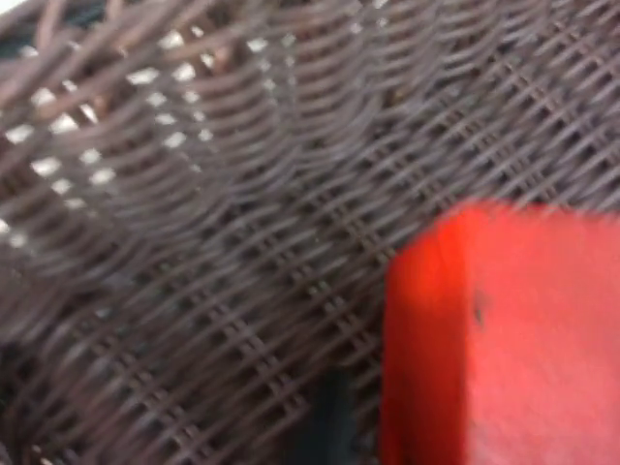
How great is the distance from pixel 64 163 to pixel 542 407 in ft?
0.30

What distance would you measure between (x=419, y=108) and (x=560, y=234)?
0.07m

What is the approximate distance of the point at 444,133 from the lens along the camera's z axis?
0.16 m

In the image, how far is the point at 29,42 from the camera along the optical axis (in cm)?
9.4

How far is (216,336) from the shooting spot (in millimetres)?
138

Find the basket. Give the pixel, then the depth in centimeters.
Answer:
(195, 243), 14.2 centimeters

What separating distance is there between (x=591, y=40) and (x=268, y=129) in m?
0.11

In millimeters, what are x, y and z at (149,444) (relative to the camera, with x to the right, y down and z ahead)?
(-35, 43, 129)

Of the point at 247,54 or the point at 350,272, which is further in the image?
the point at 350,272

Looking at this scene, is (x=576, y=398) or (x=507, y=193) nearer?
(x=576, y=398)

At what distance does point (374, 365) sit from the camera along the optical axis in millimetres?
141

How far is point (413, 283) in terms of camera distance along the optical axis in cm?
11.7

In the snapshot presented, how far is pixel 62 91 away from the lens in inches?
3.85

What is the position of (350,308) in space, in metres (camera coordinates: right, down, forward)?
(0.009, 0.016, 0.145)

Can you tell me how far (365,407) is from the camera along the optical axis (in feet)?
0.45

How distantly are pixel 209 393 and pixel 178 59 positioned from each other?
0.07 meters

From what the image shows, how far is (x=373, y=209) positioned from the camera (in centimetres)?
15.3

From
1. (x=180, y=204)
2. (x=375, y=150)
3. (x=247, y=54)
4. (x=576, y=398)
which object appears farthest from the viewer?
(x=375, y=150)
